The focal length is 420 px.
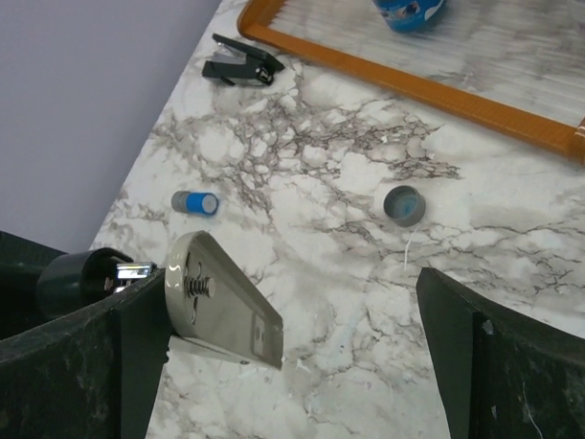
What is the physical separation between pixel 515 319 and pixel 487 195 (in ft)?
0.814

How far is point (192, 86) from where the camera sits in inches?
26.80

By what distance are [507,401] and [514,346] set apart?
1.2 cm

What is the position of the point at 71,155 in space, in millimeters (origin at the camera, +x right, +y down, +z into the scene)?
(-357, -103, 688)

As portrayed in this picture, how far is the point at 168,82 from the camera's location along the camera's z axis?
29.99 inches

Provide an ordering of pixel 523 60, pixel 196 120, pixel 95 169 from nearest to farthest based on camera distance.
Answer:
pixel 523 60
pixel 196 120
pixel 95 169

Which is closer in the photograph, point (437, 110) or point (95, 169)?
point (437, 110)

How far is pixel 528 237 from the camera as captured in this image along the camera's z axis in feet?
0.935

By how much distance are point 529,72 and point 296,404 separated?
1.110 ft

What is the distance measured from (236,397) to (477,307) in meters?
0.343

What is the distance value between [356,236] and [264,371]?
152 mm

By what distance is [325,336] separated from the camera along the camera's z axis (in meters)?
0.359

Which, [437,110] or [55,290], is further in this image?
[437,110]

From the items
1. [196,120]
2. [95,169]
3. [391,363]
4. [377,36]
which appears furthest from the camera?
[95,169]

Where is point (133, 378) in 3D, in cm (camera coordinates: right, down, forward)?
(-4.3, 4.3, 11.4)

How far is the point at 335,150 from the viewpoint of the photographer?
0.433 m

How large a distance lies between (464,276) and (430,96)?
0.157 meters

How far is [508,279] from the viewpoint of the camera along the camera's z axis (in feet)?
0.927

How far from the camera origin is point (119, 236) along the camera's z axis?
0.653 meters

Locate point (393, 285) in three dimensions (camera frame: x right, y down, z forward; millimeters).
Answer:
(83, 54, 336)

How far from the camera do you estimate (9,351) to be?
0.262ft

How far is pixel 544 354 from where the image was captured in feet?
0.225

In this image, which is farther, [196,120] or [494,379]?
[196,120]
